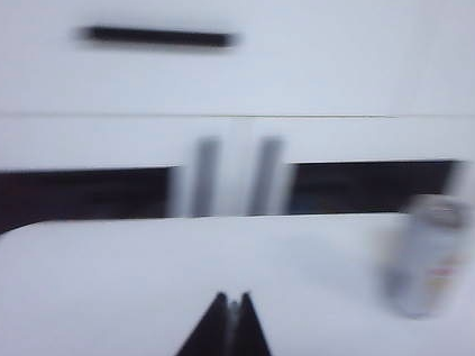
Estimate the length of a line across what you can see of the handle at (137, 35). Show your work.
Actual size ≈ 14.8 cm
Edge pixels: (83, 33), (232, 40)
Size in pixels = √((232 − 83)² + (40 − 33)²) = 149 px
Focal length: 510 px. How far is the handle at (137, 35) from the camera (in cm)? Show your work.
Depth = focal length × actual size / size in pixels = 510 × 14.8 / 149 = 50.7 cm
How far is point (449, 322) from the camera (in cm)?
52.4
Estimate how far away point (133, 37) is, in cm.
50.8
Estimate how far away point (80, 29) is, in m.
0.507
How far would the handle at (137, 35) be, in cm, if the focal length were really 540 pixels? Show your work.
Depth = focal length × actual size / size in pixels = 540 × 14.8 / 149 = 53.6 cm
